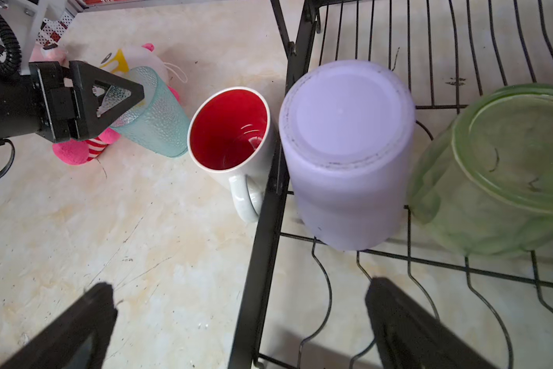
Splitting the picture with one vertical line so the translucent green tumbler and the white red-lined mug land on different sides, which side gets the white red-lined mug: left or right?
=> Left
If this picture were rotated 180 degrees, would the lavender cup end up to the left or right of the translucent green tumbler?
=> Right
If this image were projected onto a thin translucent screen, which side of the white red-lined mug would the lavender cup seem to be on, left or right, to someone standing behind the screen?
=> Left
A rope from the camera is just long enough to reach the white red-lined mug. Would it reach the translucent green tumbler too?
=> Yes
A rope from the camera is just long enough to reach the white red-lined mug. Would it reach the translucent green tumbler too?
=> Yes
